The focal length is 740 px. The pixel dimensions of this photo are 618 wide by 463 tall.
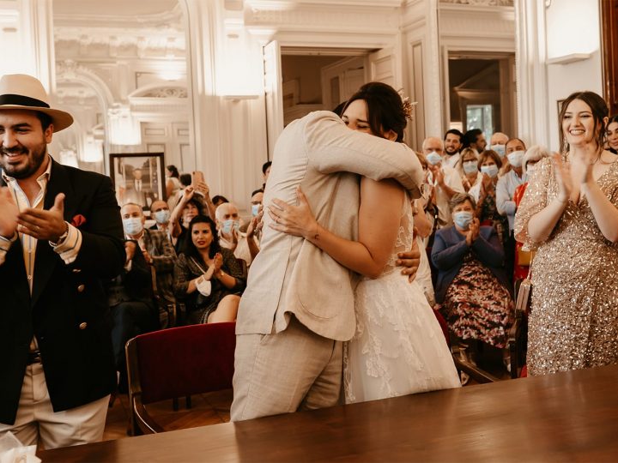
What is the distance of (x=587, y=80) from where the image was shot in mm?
6909

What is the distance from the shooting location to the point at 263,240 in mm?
1883

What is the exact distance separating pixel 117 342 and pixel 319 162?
306 centimetres

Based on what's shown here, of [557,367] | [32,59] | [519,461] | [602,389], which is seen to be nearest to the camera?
[519,461]

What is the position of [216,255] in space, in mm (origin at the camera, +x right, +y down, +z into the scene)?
(-587, 156, 4712)

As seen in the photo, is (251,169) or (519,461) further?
(251,169)

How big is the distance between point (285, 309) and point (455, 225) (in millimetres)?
3438

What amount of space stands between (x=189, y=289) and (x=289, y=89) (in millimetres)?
8157

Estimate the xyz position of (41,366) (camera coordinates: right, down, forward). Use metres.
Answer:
(-0.71, 0.36, 1.97)

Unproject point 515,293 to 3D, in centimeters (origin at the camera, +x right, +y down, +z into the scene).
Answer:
(123, 37, 439)

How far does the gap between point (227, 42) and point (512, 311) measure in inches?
184

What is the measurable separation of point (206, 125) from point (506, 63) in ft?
10.8

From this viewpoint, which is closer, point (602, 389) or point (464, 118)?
point (602, 389)

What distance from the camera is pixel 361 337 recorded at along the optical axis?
5.98 feet

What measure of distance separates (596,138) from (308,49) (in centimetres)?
611

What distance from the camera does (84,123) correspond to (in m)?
9.31

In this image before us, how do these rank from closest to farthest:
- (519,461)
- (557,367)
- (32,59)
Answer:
(519,461) → (557,367) → (32,59)

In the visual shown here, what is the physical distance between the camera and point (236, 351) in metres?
1.86

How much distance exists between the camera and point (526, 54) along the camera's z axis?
753 cm

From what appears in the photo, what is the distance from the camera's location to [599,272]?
2.83 meters

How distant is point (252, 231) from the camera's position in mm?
5123

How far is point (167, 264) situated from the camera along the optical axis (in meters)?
4.96

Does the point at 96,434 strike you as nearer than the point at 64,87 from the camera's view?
Yes
